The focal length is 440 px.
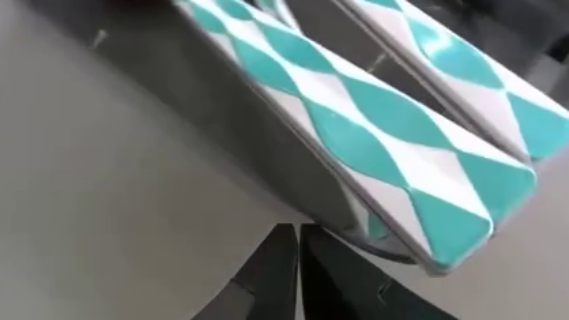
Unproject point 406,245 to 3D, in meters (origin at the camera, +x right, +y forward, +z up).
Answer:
(0.024, 0.088, -0.017)

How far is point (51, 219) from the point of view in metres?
0.17

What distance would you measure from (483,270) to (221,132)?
118mm

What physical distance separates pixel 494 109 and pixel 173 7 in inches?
5.63

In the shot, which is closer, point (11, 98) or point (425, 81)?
point (425, 81)

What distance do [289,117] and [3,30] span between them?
0.488ft

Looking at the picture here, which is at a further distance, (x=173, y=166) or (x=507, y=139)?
(x=173, y=166)

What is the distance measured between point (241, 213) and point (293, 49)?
7.7cm

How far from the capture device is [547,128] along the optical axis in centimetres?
9.5

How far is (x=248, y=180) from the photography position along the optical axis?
0.580 ft

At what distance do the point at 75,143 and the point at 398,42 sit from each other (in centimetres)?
13.0

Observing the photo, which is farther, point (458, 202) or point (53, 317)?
point (53, 317)

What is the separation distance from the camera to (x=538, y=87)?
0.20m

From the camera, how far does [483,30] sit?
0.20 meters

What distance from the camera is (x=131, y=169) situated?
0.17m

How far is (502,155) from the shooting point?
0.09m

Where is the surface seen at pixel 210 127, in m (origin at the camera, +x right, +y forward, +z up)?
(-0.030, 0.180, 0.013)

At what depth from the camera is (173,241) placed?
169 mm

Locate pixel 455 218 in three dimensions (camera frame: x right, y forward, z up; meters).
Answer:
(0.033, 0.087, -0.011)

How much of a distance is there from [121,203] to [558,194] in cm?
17.9

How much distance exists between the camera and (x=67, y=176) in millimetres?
170

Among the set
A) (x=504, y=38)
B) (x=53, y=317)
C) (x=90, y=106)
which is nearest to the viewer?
(x=53, y=317)

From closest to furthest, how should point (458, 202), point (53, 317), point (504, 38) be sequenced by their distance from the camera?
point (458, 202), point (53, 317), point (504, 38)
